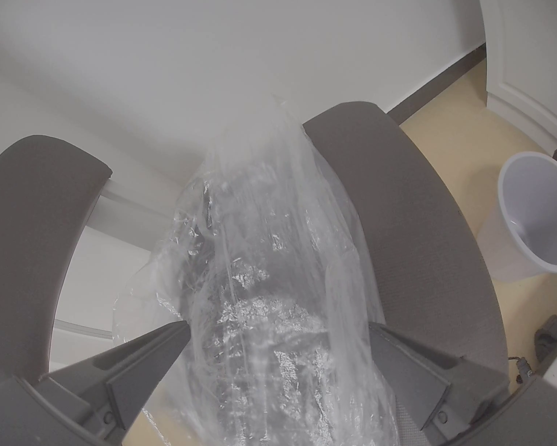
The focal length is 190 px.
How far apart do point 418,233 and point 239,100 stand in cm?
50.5

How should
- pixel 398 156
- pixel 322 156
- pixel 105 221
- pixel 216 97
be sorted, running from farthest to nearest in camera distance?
pixel 216 97, pixel 105 221, pixel 322 156, pixel 398 156

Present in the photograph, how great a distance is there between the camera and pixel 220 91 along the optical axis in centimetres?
41.0

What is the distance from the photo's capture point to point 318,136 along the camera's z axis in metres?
0.21

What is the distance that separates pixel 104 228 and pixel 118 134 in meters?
0.29

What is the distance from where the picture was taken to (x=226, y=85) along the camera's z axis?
404 mm

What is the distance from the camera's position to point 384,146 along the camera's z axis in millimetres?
157

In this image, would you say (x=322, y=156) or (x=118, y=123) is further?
(x=118, y=123)

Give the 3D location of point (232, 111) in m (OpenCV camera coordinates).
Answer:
(-0.120, -0.298, 0.458)

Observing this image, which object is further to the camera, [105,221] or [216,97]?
[216,97]

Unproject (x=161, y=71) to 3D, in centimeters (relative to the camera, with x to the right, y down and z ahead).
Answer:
(-26.6, -35.4, 32.3)

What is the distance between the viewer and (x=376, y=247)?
0.12 metres

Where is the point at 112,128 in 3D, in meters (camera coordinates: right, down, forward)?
(-0.424, -0.248, 0.358)

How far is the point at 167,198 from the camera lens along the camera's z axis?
1.523 ft

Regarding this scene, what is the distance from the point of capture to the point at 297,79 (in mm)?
444

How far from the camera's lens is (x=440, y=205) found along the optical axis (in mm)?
113

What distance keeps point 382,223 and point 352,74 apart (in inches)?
22.90

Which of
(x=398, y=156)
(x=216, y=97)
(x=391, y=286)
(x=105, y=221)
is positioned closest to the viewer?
(x=391, y=286)

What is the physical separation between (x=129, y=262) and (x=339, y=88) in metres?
0.71

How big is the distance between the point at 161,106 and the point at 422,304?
0.58m

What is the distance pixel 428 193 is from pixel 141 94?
0.57 metres

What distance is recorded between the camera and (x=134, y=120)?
1.224ft

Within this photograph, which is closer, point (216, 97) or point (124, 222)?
point (124, 222)
